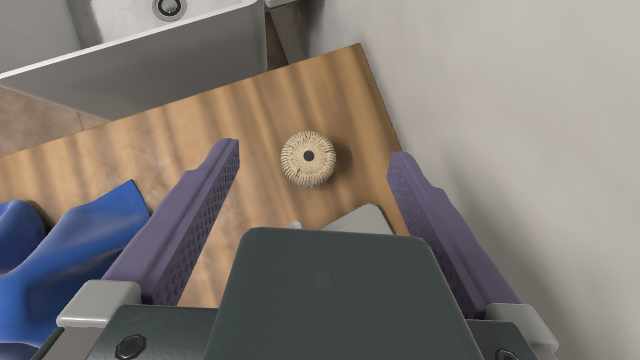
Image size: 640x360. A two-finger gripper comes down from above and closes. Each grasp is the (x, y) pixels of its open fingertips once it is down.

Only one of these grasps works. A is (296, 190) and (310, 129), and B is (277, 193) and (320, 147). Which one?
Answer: A

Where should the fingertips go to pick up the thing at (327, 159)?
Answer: [[275, 154], [339, 166]]

